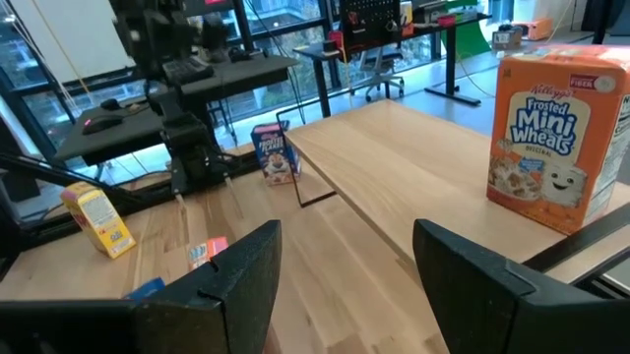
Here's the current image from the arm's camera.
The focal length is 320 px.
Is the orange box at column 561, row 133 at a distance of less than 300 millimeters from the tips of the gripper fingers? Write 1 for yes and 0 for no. 1
